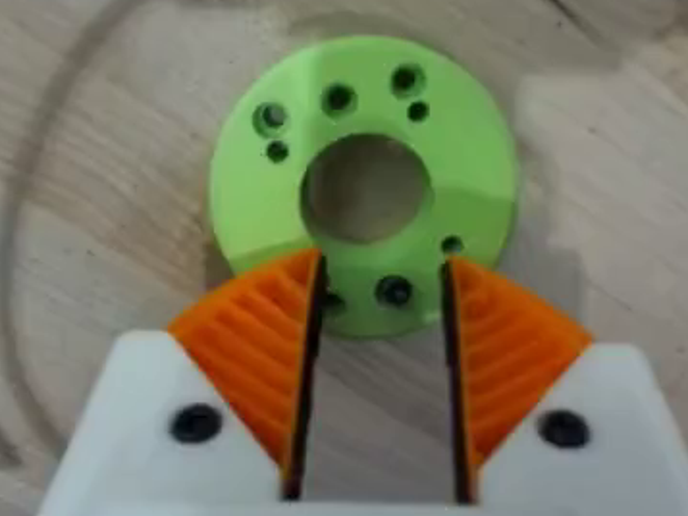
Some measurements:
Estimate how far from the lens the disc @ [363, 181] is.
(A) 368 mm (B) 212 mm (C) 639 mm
B
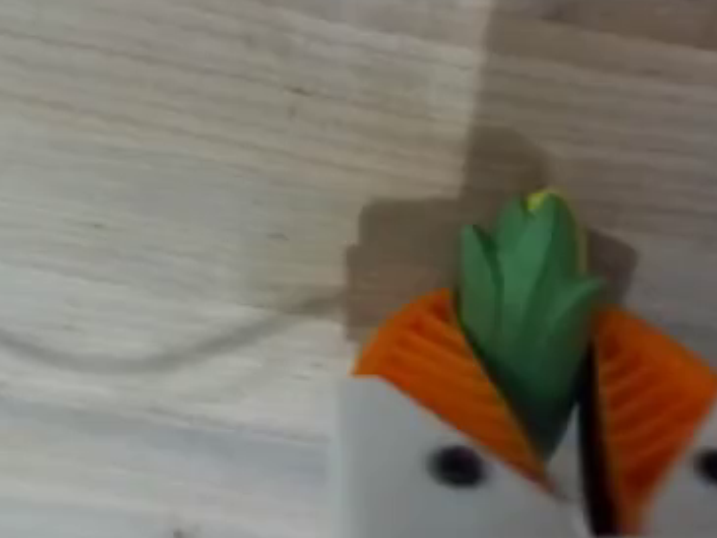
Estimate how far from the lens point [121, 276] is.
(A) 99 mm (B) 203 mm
B
